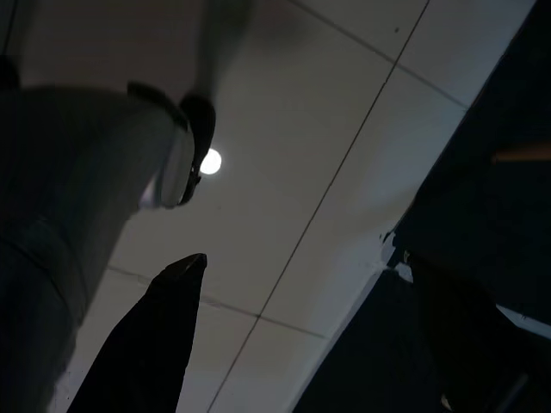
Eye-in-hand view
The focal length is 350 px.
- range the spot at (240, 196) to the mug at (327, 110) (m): not in frame
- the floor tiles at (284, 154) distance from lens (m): 0.606
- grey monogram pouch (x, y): no grey monogram pouch in view
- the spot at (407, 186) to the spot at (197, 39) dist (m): 0.439
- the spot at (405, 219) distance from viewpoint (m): 0.666
